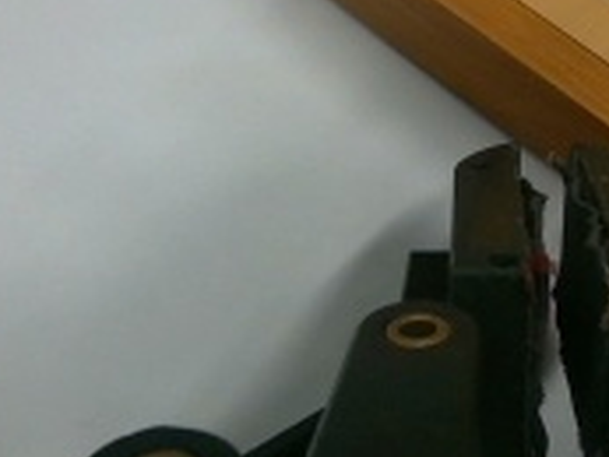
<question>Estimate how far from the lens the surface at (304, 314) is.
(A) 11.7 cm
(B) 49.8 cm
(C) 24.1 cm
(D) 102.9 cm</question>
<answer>A</answer>
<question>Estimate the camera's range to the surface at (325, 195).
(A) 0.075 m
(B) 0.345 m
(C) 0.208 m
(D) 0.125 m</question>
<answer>D</answer>
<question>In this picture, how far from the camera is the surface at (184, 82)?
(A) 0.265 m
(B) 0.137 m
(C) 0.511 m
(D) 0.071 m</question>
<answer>B</answer>
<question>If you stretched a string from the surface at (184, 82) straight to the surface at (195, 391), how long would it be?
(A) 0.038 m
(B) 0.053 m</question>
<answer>B</answer>
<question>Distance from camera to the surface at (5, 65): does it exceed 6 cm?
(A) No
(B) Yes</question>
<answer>B</answer>
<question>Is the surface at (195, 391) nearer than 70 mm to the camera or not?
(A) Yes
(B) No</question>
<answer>B</answer>
